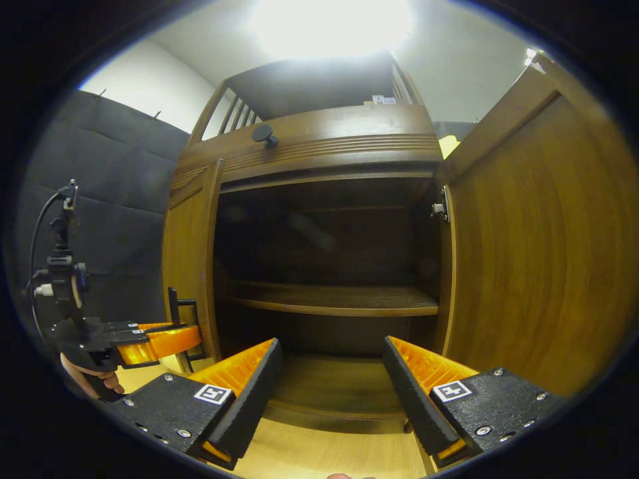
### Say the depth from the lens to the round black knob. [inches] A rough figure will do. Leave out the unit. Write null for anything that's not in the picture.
12

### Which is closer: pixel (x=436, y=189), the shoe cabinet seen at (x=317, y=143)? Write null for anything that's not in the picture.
pixel (x=436, y=189)

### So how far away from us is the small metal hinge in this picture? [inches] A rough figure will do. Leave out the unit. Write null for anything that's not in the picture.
10

